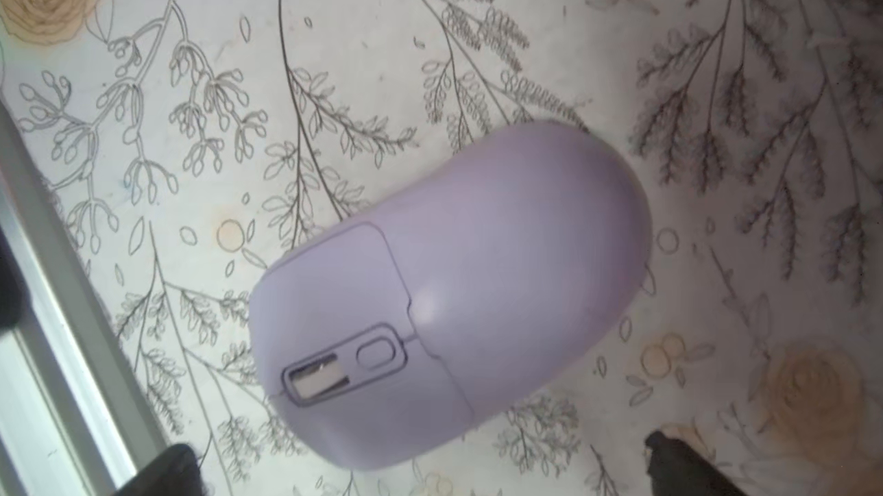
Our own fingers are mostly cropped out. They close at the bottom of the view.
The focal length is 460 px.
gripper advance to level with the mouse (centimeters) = 2
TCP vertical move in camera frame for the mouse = up
